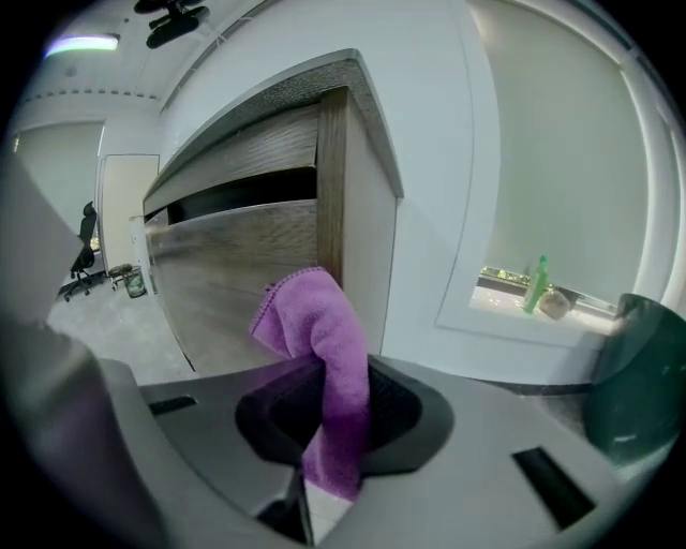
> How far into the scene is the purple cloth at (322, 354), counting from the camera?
The depth of the purple cloth at (322, 354) is 3.6 inches.
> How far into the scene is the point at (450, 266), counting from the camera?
The depth of the point at (450, 266) is 19.0 inches.
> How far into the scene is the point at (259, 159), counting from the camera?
The depth of the point at (259, 159) is 4.5 inches.
